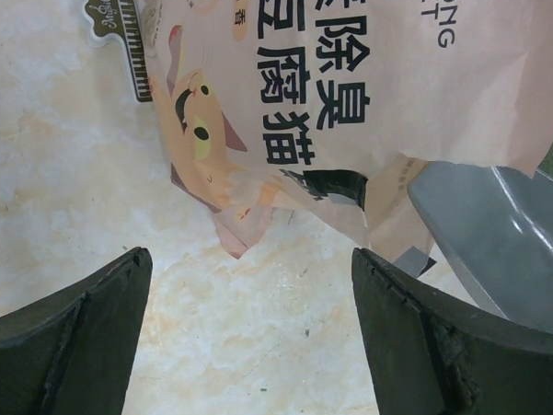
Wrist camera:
> is pixel (244, 70) closer than 30 centimetres to the camera
yep
> How far away from the viewer does pixel (347, 247) sit in cm?
42 centimetres
> How far is pixel (447, 196) from where the picture was taken in cm?
21 centimetres
> Straight-line distance, pixel (447, 196) to pixel (44, 313) in cm?
19 centimetres
